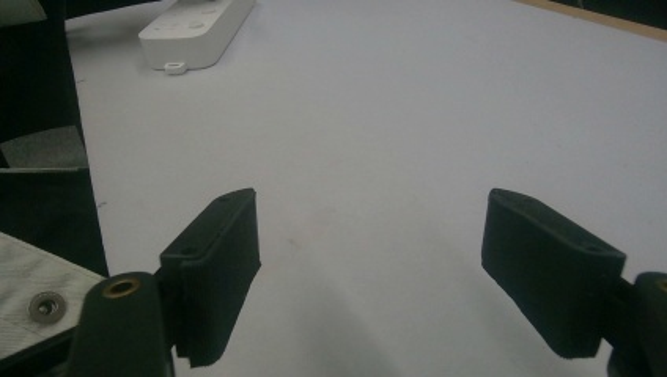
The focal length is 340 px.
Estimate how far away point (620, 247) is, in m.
0.17
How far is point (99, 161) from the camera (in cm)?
23.6
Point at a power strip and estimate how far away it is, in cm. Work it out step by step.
Position in the image: (186, 38)
Edge pixels: (140, 37), (232, 37)
Span in the image = 232 - 140 = 92 px
Real span ~ 9.1 cm
Depth = focal length * real span / span in the image = 340 * 9.1 / 92 = 33.6 cm
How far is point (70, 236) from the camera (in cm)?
19.7
